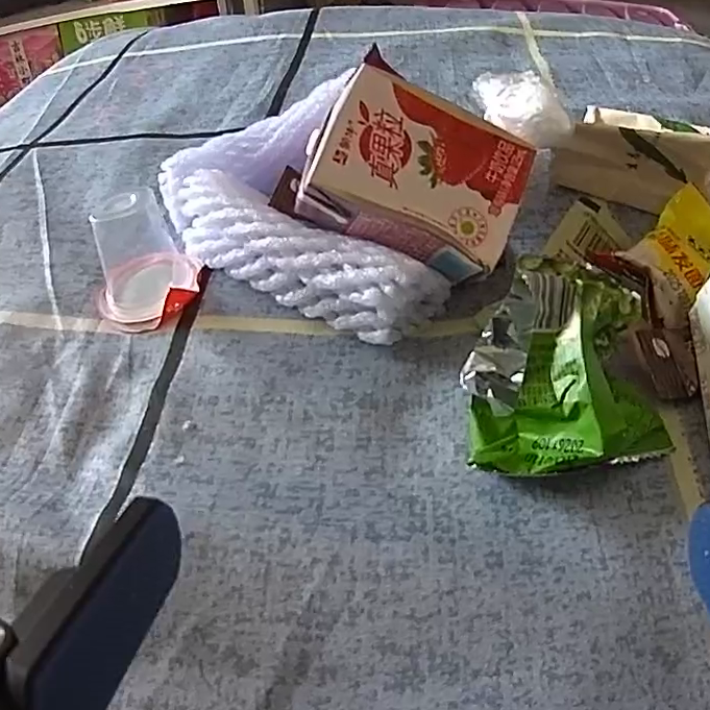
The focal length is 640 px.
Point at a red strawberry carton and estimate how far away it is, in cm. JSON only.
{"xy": [420, 178], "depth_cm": 21.3}
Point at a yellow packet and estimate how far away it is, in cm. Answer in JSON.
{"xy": [686, 246], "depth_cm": 21.4}
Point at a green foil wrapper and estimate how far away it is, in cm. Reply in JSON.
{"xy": [556, 387], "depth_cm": 17.1}
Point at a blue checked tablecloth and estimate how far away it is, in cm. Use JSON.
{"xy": [337, 543], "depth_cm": 16.1}
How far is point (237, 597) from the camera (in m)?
0.148
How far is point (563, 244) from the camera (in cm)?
22.7
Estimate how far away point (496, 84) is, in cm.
23.4
